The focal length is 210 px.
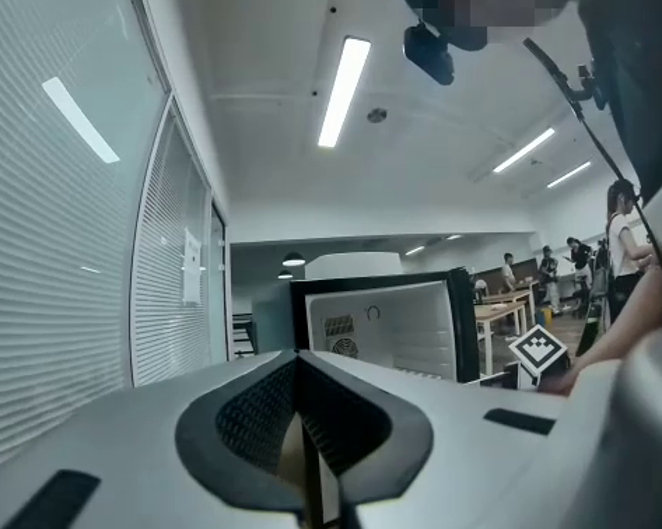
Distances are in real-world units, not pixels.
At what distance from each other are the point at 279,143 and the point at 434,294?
115.37 inches

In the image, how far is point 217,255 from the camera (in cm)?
230.0

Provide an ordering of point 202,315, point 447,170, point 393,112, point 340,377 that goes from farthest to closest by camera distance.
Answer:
1. point 447,170
2. point 393,112
3. point 202,315
4. point 340,377

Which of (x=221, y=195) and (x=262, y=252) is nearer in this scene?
(x=221, y=195)

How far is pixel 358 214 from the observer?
329.6cm

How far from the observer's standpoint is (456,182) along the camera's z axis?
4135mm

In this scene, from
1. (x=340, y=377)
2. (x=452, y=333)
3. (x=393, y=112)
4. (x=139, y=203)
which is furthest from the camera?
(x=393, y=112)

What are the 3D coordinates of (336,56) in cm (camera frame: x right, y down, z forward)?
(15.3, -216.8, 166.1)

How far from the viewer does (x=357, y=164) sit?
3.34m

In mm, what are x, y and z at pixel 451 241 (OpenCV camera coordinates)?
(2895, -515, 4855)

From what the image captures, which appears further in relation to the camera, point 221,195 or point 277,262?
point 277,262

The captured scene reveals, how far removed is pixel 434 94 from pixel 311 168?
2.11 metres

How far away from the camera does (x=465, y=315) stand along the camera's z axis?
1.577ft

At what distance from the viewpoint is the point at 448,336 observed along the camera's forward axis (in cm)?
48.7

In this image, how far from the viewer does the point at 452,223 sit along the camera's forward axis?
3.82m

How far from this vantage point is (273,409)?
8.7 centimetres

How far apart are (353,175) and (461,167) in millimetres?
2320

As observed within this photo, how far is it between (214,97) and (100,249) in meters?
2.10

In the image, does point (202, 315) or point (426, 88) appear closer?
point (202, 315)

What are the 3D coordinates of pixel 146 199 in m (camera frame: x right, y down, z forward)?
(-0.789, -0.277, 0.675)

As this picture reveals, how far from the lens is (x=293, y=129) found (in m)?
2.47

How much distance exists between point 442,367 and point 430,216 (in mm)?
3710

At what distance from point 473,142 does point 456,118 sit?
0.78 meters
